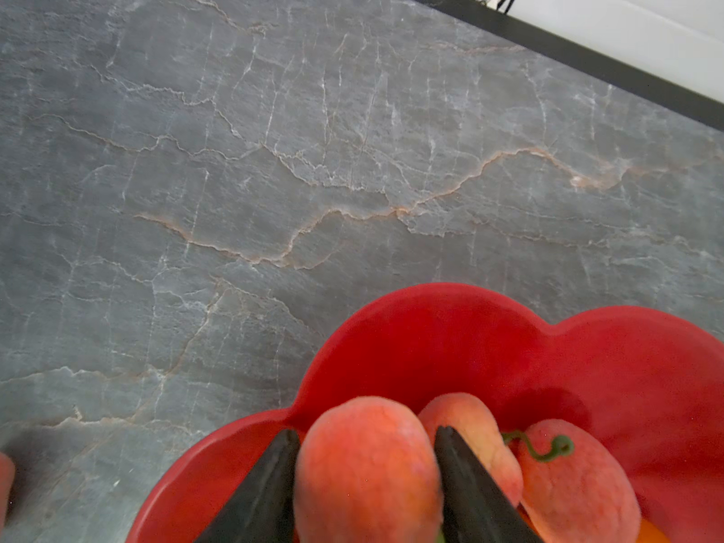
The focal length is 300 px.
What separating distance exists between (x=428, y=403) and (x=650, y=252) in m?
0.141

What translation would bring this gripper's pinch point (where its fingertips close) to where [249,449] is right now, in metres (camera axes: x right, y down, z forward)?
(-0.036, 0.004, 0.005)

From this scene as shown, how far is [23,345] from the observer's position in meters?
0.150

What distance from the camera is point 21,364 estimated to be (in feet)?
0.486

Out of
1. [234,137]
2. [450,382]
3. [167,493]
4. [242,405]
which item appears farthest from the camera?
[234,137]

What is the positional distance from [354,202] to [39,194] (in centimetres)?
16.6

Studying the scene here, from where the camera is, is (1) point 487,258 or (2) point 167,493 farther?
(1) point 487,258

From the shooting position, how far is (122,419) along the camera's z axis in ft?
0.474

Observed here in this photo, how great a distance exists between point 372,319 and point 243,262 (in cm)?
8.7

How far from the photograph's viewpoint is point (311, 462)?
0.253 feet

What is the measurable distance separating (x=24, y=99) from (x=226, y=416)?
0.198 meters

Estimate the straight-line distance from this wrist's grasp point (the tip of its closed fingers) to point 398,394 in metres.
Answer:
0.032

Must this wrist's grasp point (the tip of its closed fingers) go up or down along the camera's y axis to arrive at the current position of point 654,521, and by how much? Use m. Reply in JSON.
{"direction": "down", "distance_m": 0.043}

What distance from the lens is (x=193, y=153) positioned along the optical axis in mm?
165

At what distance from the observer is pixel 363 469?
72 millimetres

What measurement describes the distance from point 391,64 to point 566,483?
0.658 feet

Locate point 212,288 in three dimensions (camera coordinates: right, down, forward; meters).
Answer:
(-0.075, 0.008, 0.154)

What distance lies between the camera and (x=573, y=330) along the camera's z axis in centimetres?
10.0

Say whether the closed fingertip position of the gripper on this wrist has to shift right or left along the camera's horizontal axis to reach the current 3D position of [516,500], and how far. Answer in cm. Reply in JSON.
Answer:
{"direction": "right", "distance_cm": 5.4}

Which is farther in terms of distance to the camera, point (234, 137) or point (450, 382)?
point (234, 137)

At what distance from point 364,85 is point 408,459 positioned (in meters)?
0.173

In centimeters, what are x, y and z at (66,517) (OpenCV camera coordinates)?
(-13.2, 10.3, 13.8)

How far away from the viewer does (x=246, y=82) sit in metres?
0.172

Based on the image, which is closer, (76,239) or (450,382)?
(450,382)

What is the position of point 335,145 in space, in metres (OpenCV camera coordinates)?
(-0.015, -0.065, 0.166)

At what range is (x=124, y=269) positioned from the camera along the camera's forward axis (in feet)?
0.510

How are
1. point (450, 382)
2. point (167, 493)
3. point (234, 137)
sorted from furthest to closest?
point (234, 137) → point (450, 382) → point (167, 493)
